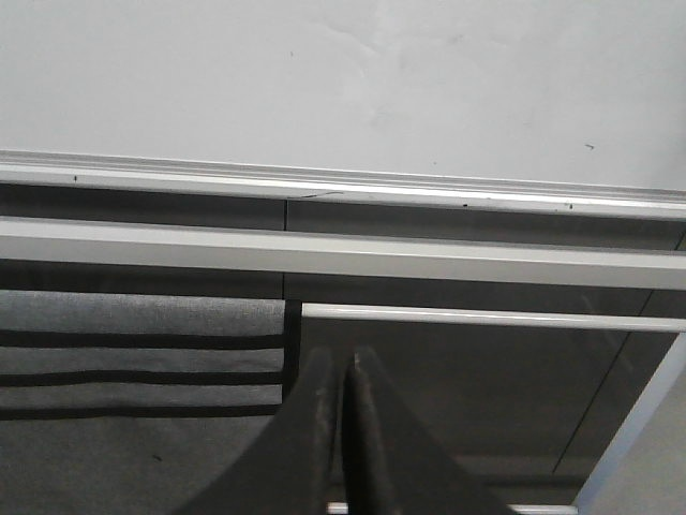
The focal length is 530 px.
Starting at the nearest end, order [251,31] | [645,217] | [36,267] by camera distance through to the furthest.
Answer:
1. [251,31]
2. [645,217]
3. [36,267]

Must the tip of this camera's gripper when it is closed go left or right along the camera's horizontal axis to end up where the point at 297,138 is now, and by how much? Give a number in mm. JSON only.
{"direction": "left", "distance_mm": 25}

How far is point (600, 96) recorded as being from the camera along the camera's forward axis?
274 mm

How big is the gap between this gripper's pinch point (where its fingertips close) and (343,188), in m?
0.194

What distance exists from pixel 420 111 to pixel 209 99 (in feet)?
0.361

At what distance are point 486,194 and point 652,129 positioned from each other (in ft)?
0.300

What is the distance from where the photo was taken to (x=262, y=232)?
1.083 ft

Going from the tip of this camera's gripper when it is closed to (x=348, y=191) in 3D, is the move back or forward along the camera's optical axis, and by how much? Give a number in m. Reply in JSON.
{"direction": "forward", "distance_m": 0.185}

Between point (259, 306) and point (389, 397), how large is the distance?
28.0cm

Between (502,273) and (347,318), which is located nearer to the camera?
(502,273)

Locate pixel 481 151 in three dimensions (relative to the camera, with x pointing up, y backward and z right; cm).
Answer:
(4.6, -29.2, 7.6)

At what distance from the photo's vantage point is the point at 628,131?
11.25 inches

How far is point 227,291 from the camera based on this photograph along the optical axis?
1.178ft

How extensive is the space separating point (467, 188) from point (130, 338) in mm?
253

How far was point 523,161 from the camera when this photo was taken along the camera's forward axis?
0.970 ft

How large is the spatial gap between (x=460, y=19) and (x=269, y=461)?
233 millimetres

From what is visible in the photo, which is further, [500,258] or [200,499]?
[500,258]

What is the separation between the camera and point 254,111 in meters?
0.278

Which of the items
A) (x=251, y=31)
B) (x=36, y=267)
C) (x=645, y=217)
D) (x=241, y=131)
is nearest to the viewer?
(x=251, y=31)

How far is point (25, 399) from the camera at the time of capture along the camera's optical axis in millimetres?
411

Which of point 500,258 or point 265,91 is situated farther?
point 500,258

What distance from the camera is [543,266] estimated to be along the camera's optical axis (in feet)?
1.095

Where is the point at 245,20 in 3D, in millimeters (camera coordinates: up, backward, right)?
(102, -252, -46)

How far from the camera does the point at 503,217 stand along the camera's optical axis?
0.317m

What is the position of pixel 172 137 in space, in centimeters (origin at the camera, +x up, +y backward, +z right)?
(5.3, -28.8, -9.3)

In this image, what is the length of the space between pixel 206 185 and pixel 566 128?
0.199 metres

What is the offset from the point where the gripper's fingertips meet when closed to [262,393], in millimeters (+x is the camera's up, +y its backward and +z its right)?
(-89, -295, -63)
